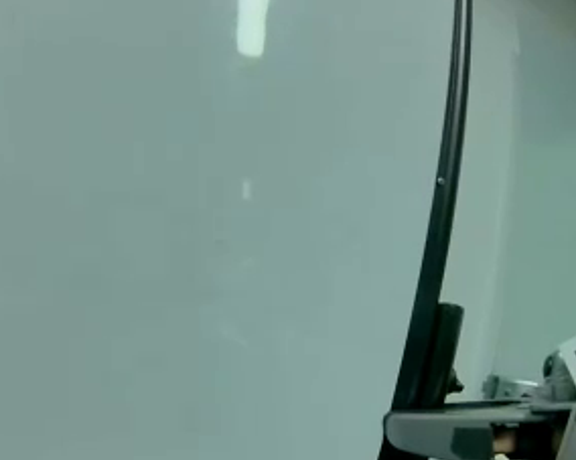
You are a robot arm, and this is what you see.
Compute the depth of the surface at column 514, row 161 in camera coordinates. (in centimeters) 82.2 centimeters
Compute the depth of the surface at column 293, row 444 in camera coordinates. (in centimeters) 18.2 centimeters
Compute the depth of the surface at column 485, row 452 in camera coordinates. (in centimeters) 12.7 centimeters
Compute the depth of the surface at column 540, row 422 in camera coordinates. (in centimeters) 11.9 centimeters
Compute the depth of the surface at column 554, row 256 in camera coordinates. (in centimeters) 72.1 centimeters
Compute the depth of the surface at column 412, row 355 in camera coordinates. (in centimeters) 19.1 centimeters
